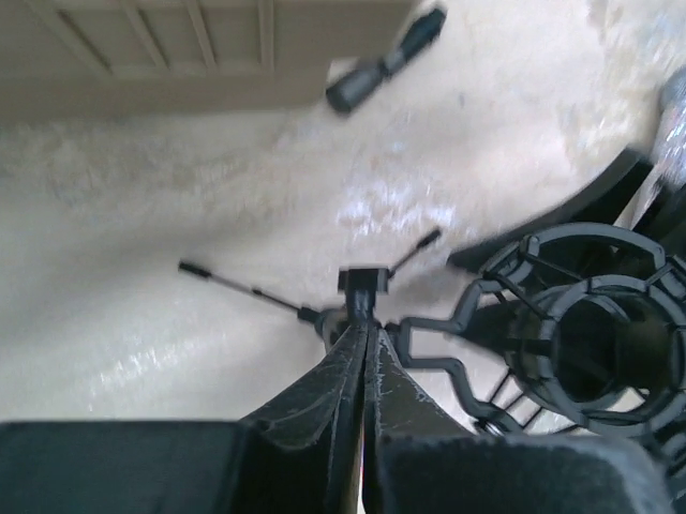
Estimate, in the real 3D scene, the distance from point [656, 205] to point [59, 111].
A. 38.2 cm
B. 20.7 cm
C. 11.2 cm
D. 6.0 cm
A.
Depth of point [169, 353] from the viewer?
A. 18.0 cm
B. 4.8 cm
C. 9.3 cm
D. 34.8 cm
D.
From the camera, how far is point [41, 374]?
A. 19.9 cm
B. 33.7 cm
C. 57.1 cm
B.
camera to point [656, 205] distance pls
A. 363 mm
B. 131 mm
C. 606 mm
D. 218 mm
D.
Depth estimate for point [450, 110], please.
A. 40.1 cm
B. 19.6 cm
A.
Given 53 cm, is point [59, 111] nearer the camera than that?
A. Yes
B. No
A.
